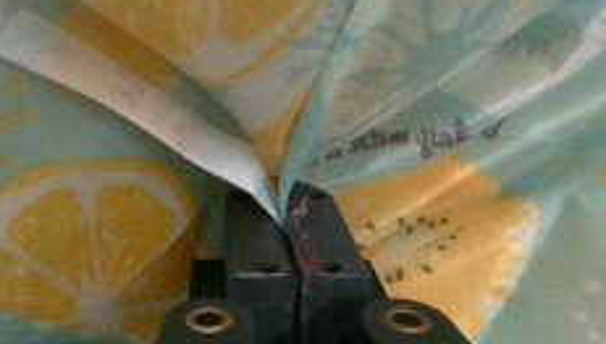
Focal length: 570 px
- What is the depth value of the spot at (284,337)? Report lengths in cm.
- 8 centimeters.
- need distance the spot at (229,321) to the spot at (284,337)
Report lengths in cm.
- 1 centimeter.
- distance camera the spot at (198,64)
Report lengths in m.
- 0.08 meters.
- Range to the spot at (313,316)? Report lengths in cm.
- 8 centimeters.
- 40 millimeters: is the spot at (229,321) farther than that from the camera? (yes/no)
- Yes.
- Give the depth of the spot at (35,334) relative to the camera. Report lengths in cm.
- 8 centimeters.
